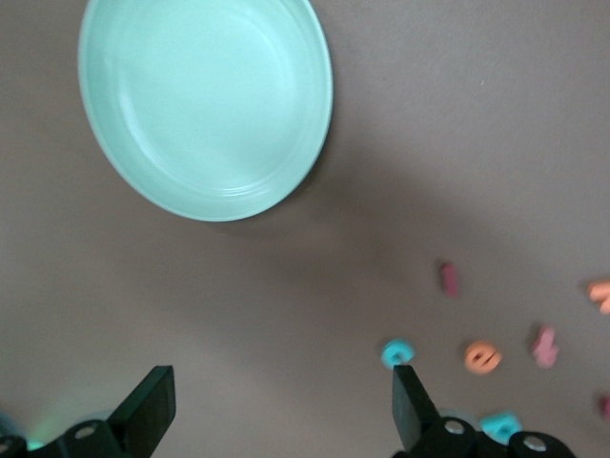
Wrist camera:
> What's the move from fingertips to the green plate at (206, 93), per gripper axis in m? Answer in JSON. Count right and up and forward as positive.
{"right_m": -0.069, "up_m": 0.160, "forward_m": 0.137}
